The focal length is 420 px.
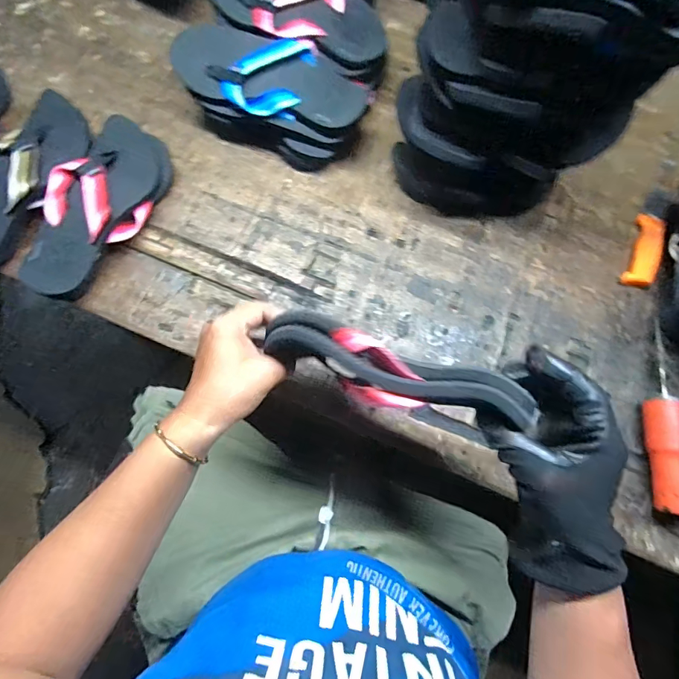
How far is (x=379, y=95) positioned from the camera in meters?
0.618

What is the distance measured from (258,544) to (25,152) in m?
0.557

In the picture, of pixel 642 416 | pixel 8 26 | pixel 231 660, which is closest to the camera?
pixel 231 660

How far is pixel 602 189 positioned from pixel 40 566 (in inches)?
30.26

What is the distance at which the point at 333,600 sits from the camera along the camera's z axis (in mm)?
342

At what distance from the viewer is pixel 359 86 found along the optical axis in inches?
21.89

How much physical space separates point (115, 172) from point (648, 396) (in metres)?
0.725

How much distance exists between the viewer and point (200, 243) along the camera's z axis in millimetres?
548

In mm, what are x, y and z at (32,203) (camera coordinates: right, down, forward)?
(-378, -167, 511)

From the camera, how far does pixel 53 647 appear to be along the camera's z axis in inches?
11.43

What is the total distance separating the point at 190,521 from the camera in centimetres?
47.9

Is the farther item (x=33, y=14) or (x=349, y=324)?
(x=33, y=14)

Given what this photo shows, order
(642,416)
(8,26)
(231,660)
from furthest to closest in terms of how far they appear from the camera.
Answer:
(8,26)
(642,416)
(231,660)

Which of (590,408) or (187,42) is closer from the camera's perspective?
(590,408)

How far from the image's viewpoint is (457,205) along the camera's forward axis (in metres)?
0.573

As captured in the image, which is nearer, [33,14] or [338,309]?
[338,309]

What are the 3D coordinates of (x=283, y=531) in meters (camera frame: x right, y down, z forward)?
(-0.067, 0.230, 0.498)

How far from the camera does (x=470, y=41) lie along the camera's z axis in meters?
0.395

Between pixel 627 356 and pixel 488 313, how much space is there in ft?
0.605

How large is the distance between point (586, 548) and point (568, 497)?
0.118 feet

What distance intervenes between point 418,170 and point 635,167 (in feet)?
1.086

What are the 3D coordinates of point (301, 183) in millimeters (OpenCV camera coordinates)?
(-54, -219, 583)

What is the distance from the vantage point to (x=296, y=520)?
20.06 inches
